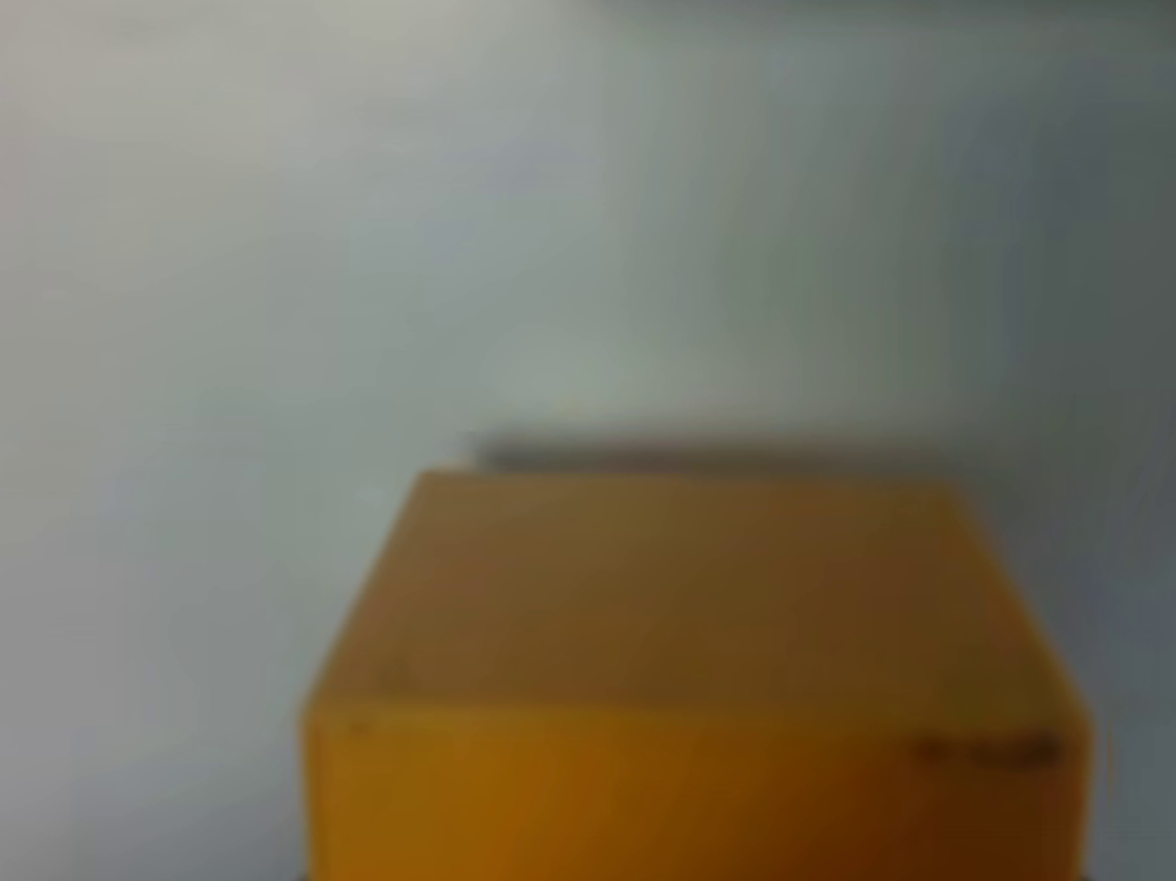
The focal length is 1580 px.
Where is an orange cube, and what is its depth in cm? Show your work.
Pixel: (698, 771)
Edges: (311, 811), (1085, 811)
Span in the image = 1085 - 311 = 774 px
Real span ≈ 4.2 cm
Distance from the camera = focal length · real span / span in the image = 1580 · 4.2 / 774 = 8.6 cm
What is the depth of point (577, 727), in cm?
8.7
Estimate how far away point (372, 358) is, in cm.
12.9
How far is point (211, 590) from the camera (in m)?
0.135
